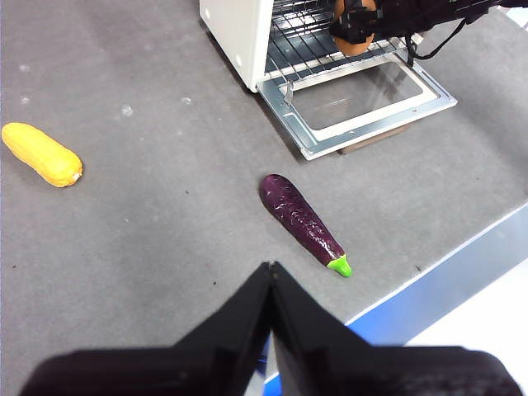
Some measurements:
If you stood behind the camera looking the way it points, which hand would be on the side of the yellow squash: right or left?
(A) right
(B) left
B
From the camera's view, which side of the yellow squash should I push, right or left, to slide it toward the purple eggplant?
(A) right
(B) left
B
